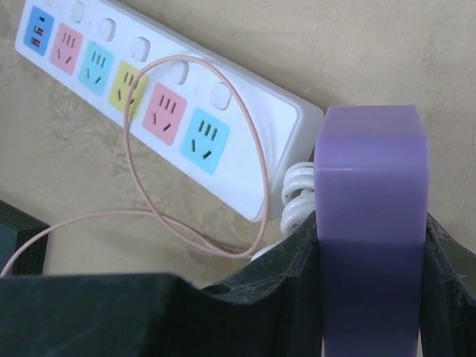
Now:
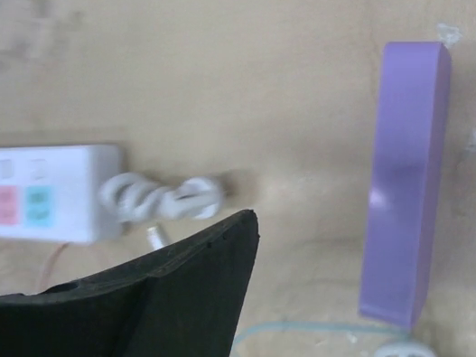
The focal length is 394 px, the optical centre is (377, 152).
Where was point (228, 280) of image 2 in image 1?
on the gripper
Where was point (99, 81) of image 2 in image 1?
out of view
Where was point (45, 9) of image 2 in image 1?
out of view
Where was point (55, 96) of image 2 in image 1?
out of view
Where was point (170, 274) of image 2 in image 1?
on the gripper
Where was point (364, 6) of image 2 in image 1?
out of view
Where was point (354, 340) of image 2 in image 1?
hidden
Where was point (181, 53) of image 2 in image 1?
out of view
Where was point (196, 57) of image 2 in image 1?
out of view
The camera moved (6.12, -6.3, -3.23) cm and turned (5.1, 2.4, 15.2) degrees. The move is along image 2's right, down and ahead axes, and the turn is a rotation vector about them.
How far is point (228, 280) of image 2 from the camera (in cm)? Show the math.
In image 1: it moves with the camera, so can't triangulate
Depth ≈ 11.7 cm
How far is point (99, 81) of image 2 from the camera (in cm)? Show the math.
In image 1: out of view, so can't triangulate
Depth ≈ 33.9 cm
